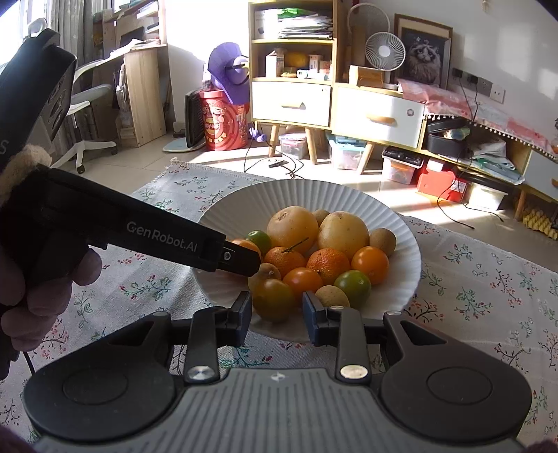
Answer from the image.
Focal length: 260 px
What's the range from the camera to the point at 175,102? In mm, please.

1498

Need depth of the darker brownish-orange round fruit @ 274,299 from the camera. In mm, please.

154

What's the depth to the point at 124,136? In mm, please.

1459

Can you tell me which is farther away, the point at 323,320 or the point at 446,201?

point at 446,201

